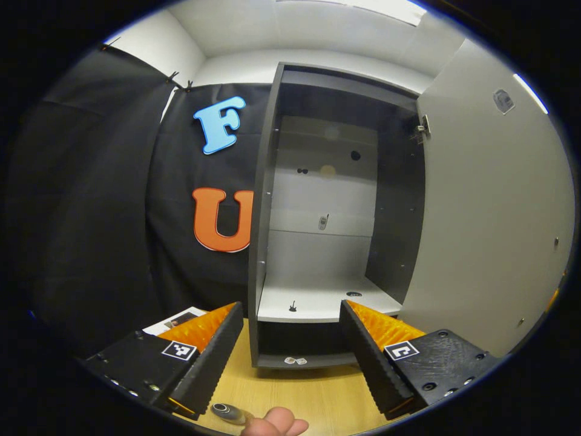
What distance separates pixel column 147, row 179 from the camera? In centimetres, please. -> 70.8 centimetres
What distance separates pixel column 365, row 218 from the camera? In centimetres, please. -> 59.3 centimetres
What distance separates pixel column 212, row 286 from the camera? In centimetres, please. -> 74.9 centimetres
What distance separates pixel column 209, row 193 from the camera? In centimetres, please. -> 74.5 centimetres
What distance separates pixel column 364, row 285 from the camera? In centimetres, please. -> 52.1 centimetres
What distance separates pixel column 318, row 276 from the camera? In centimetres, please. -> 58.8 centimetres
